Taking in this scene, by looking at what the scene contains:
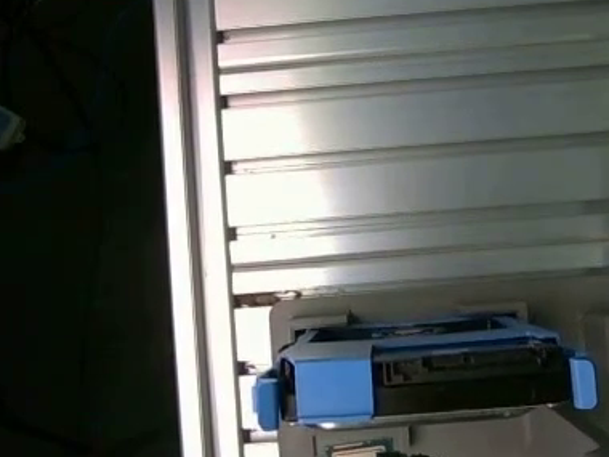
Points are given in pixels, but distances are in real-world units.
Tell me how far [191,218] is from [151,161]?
920 millimetres

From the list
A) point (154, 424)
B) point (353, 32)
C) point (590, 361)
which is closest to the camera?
point (590, 361)

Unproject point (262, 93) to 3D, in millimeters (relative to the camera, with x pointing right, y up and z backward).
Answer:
(-25, 81, -389)

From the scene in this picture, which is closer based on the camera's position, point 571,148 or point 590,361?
point 590,361

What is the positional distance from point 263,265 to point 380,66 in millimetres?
138

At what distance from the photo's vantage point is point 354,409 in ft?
0.695

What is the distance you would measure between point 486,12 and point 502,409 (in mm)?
254

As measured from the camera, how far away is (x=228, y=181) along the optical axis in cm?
38.6

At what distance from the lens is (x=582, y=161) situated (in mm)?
362

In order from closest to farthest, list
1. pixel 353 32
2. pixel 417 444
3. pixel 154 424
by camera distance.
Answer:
1. pixel 417 444
2. pixel 353 32
3. pixel 154 424

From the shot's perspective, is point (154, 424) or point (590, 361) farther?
point (154, 424)

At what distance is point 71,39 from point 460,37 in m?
1.107

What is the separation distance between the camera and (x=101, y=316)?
1.259 m

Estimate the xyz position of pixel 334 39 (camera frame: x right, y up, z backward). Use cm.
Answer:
(1.8, 11.4, -38.4)

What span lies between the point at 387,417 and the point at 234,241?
0.190m

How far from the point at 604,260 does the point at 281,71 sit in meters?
0.223

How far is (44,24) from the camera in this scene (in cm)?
130.4

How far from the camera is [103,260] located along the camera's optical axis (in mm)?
1266

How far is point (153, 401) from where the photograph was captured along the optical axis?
4.068 feet

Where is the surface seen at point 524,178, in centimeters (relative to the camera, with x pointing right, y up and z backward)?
(13.0, 2.9, -36.6)

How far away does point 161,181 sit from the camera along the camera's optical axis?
126.6cm

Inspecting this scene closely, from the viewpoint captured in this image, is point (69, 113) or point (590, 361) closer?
point (590, 361)

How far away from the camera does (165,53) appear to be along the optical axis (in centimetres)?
39.3
